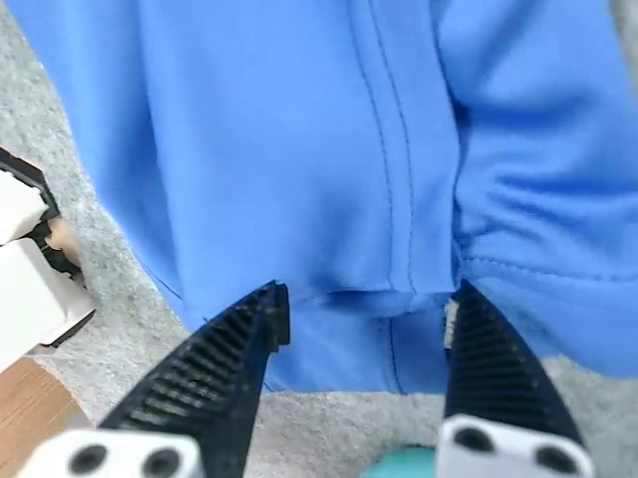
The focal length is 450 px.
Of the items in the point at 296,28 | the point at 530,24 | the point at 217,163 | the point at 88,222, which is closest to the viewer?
the point at 530,24

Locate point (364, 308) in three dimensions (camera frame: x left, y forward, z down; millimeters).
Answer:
(-15, 135, 22)

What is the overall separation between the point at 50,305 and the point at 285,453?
0.13 meters

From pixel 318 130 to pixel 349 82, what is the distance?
1.5cm

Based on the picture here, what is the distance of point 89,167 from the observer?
142 millimetres

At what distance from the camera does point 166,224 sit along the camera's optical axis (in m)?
0.16

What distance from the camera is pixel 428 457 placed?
0.17 meters

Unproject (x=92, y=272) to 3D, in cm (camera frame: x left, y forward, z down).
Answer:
(10.3, 21.1, 1.8)

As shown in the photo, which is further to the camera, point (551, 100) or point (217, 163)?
point (217, 163)

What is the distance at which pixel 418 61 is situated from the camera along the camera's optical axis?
95 millimetres

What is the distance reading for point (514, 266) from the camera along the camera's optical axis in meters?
0.11

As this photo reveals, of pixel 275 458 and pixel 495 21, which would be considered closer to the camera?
pixel 495 21

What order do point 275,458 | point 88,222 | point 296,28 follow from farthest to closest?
point 275,458, point 88,222, point 296,28

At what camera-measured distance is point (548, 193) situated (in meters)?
0.10

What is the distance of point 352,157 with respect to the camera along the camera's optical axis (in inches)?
4.46

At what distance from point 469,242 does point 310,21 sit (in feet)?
0.21

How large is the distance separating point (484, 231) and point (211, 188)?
8.0cm

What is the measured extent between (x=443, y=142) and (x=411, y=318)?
54 millimetres

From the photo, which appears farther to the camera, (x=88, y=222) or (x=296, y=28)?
(x=88, y=222)

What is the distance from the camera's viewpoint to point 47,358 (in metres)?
0.28

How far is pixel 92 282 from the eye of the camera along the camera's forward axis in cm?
21.5

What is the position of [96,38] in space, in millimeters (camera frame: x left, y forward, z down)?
(59, 123, -53)

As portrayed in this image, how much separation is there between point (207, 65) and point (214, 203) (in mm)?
41
